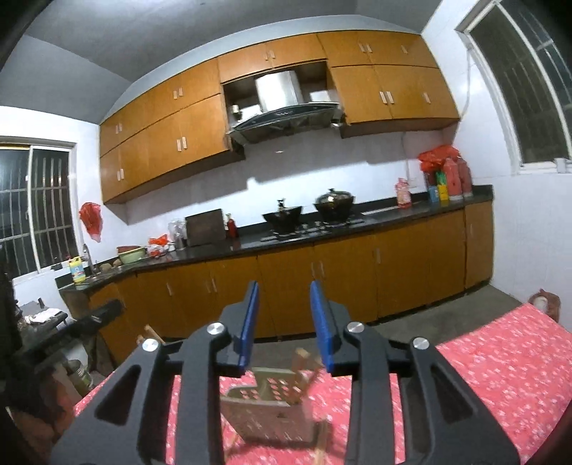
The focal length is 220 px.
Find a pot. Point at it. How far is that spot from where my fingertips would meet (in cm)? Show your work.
Where the fingertips would meet: at (287, 294), depth ≈ 12.9 cm
Pot: at (334, 205), depth ≈ 152.9 cm
Ahead = object depth - fingertip depth = 152.9 - 12.9 = 140.0 cm
Right of the fingertips ≈ 35.1 cm
Down from the fingertips ≈ -23.2 cm
Total distance = √(ahead² + right² + down²) = √(140.0² + 35.1² + (-23.2)²) = 146.2 cm
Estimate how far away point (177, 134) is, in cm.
156.6
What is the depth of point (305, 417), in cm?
20.7
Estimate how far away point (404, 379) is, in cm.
5.7
